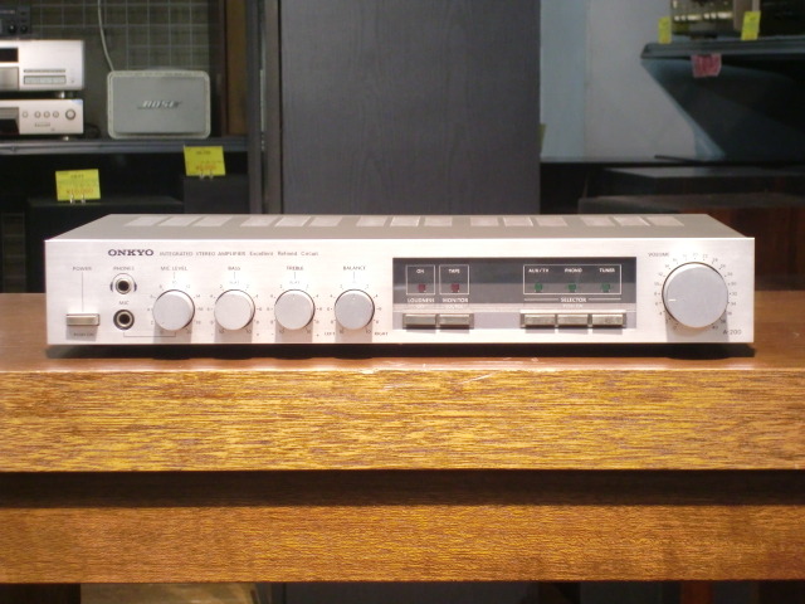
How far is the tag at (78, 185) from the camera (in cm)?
556.0
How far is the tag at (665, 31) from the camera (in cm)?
625.0
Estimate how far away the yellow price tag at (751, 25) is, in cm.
570.0
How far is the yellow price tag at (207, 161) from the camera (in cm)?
563.0
